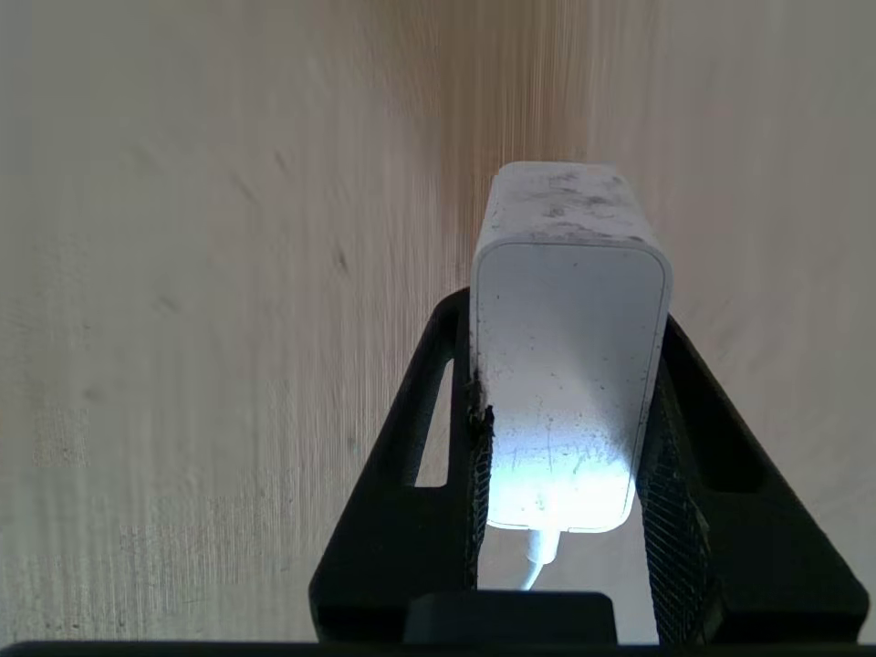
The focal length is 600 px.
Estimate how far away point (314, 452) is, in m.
0.174
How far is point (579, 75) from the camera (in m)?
0.159
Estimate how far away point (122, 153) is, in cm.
16.7
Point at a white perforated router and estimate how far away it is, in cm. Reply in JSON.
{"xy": [569, 276], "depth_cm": 8.6}
